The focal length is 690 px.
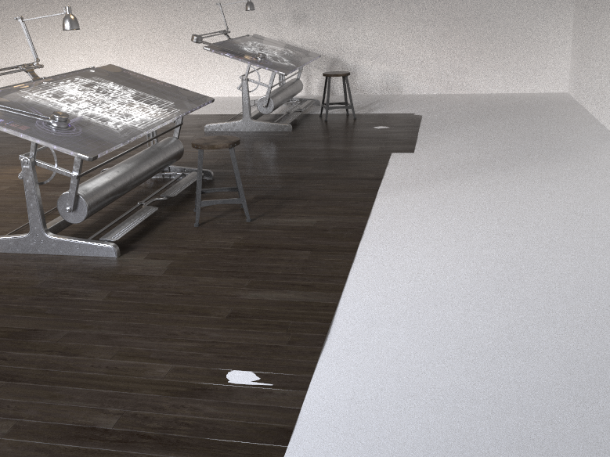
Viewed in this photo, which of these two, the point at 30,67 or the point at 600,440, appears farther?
the point at 30,67

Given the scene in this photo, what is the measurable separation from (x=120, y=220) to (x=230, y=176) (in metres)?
1.24

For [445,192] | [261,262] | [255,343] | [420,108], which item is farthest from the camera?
[420,108]

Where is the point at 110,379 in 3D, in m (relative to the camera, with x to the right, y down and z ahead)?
(-0.76, 0.59, 2.69)

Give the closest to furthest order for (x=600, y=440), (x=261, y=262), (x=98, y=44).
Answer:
(x=600, y=440)
(x=261, y=262)
(x=98, y=44)

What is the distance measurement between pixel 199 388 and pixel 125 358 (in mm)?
419

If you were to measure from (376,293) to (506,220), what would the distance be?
1.38 metres

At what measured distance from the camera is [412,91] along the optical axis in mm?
9569

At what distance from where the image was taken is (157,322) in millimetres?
3157

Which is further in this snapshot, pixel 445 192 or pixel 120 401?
pixel 445 192

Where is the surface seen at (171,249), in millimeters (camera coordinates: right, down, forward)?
(-781, 122, 4057)

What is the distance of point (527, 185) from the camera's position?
506cm

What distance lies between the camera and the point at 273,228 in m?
4.35

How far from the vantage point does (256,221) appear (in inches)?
177

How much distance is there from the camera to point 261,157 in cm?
623

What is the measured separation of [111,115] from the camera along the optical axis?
4368 millimetres

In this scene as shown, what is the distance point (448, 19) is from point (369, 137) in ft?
10.5

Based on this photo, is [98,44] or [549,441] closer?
[549,441]

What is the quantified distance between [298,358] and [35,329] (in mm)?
1241

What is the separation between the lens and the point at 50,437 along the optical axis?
2352 mm

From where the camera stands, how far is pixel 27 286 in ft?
11.8

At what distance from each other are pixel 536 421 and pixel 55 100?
11.1 feet

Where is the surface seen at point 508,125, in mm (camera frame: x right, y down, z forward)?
(2110, -1068, 7212)
